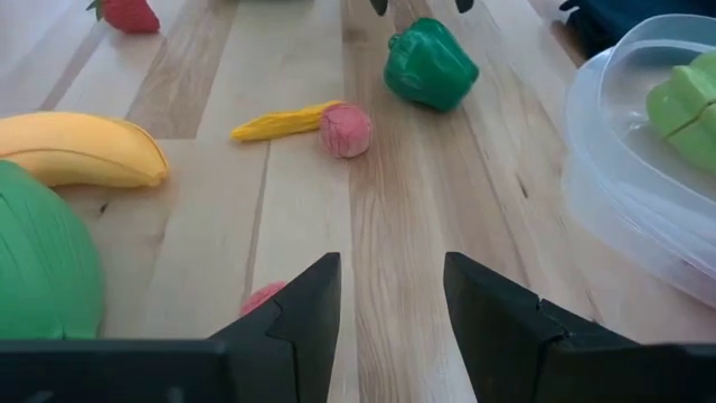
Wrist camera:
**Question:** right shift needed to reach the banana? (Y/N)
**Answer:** N.

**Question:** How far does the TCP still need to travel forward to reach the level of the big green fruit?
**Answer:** 0.009 meters.

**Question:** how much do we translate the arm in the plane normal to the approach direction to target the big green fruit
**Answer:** 0.115 meters left, then 0.007 meters down.

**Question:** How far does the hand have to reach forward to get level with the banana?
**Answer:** 0.065 meters.

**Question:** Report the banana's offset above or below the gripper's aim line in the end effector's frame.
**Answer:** 0.021 meters up.

